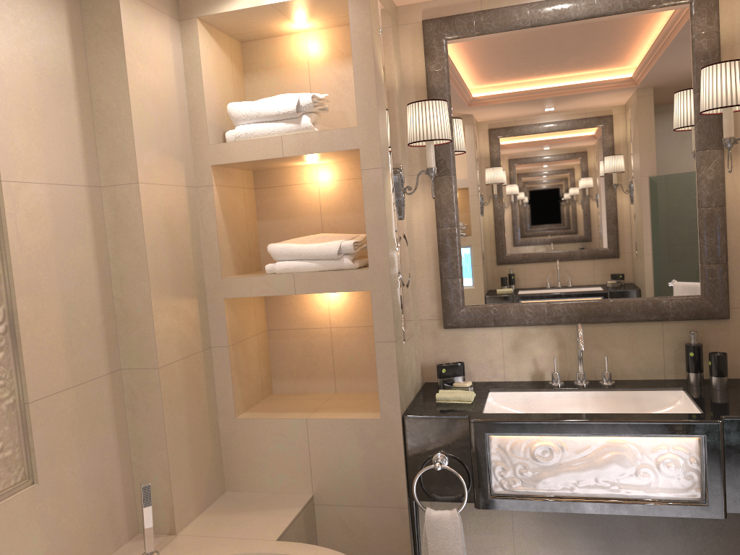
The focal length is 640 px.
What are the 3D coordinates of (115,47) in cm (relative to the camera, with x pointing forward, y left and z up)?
(214, 85, 77)

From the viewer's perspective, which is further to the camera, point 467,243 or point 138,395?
point 467,243

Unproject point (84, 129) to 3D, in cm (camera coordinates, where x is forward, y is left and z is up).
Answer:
(214, 96, 49)

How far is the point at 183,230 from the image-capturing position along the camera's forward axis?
242 centimetres

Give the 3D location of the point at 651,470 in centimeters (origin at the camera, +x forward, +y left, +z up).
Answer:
(216, -95, -65)

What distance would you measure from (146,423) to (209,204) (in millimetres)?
856

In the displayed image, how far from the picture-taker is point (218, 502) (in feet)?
8.26

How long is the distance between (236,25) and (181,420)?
1.57 meters

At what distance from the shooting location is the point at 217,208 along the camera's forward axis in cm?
253

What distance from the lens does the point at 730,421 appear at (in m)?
2.11

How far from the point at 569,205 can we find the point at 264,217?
1309 mm

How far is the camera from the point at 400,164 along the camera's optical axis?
2554mm

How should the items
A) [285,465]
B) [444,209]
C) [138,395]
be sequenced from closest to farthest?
[138,395] → [285,465] → [444,209]

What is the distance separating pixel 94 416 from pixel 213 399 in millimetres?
535

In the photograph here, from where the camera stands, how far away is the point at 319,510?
252cm

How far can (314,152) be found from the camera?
2.39 metres

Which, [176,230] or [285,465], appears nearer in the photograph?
[176,230]

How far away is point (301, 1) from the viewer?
7.78ft

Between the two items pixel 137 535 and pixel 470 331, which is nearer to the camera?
pixel 137 535

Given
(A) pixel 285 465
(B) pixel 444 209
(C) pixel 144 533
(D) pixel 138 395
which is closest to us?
(C) pixel 144 533

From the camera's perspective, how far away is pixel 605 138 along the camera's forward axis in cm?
257

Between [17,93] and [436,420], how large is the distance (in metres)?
1.74

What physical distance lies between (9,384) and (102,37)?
116 cm
